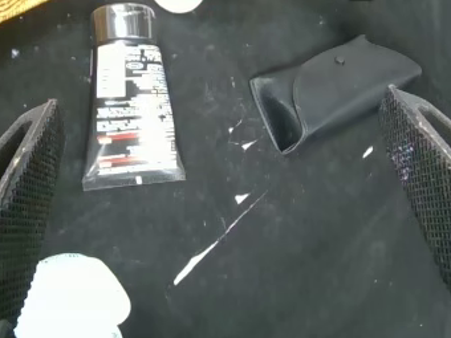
Estimate the camera's range to the black pouch near column 315, row 96. (Unit: meters) Maybe 0.371 m.
Am I right that the black pouch near column 315, row 96 is wider than 0.049 m? (yes/no) yes
